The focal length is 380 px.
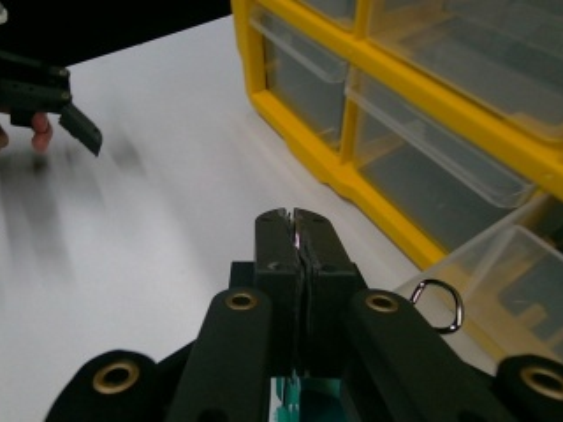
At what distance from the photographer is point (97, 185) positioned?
1.051 feet

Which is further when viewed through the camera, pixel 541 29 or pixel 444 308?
pixel 444 308

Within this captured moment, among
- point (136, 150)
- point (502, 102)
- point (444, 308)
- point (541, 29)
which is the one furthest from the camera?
point (136, 150)

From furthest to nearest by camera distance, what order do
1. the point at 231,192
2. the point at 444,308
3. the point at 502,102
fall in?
the point at 231,192
the point at 444,308
the point at 502,102

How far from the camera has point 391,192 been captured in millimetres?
260

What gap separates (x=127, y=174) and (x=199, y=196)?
0.243ft

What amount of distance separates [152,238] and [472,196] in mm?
213

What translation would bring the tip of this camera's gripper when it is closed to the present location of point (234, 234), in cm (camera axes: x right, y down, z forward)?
(-3.5, 1.1, 17.1)

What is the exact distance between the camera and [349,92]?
23.0 cm

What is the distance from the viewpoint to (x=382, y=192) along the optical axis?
0.268m

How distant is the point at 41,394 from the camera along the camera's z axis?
0.214m

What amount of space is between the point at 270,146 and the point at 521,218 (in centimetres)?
21.7

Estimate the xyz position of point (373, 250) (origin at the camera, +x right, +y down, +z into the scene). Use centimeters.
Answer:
(6.3, 2.7, 27.1)

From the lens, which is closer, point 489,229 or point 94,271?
point 489,229

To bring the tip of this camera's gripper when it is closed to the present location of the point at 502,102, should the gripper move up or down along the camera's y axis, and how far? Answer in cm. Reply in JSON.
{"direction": "up", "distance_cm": 5.1}

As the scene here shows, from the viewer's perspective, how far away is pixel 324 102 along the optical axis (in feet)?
0.934

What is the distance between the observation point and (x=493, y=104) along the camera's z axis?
167mm

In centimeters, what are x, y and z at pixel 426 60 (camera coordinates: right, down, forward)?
(6.9, -7.2, 18.7)

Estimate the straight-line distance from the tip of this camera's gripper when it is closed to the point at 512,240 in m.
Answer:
0.107

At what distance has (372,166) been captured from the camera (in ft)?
0.869

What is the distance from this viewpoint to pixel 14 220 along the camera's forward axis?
0.980 ft

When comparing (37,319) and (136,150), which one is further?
(136,150)

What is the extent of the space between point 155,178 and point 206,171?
45 mm

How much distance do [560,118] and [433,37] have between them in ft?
0.210

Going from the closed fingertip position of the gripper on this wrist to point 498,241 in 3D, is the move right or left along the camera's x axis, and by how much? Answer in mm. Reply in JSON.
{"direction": "right", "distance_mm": 92}

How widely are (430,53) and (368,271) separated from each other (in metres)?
0.138

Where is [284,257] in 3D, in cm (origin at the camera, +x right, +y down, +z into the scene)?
(0.0, 1.0, 8.3)
